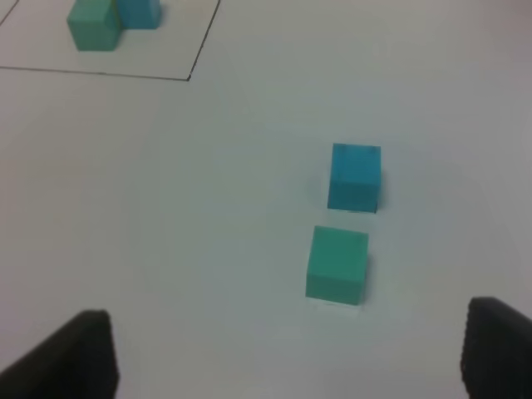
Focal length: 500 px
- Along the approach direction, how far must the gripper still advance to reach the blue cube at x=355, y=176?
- 27.8 cm
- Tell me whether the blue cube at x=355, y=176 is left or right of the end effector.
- Right
